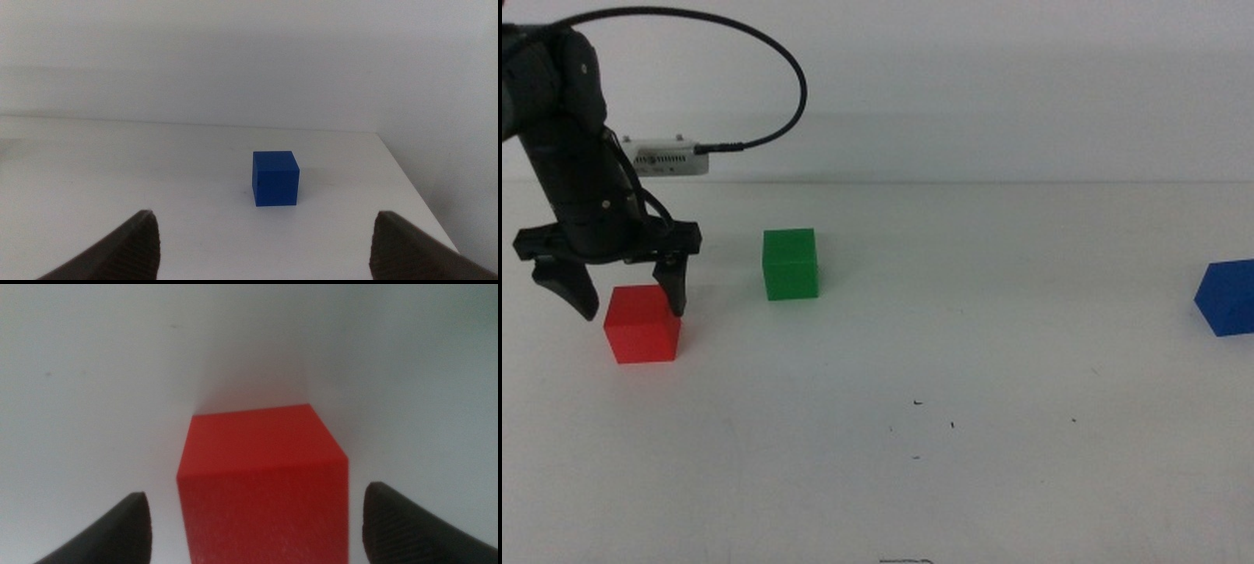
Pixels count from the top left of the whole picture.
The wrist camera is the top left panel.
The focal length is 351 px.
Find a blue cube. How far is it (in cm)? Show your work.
Position in the image: (275, 178)
Endpoints: (276, 151), (276, 205)
Span in the image = 205 - 151 = 54 px
Physical span: about 6.8 cm
Depth = focal length * physical span / span in the image = 351 * 6.8 / 54 = 44.2 cm
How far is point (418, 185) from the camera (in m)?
0.691
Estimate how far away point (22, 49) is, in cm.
63.4
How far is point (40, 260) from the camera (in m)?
0.336
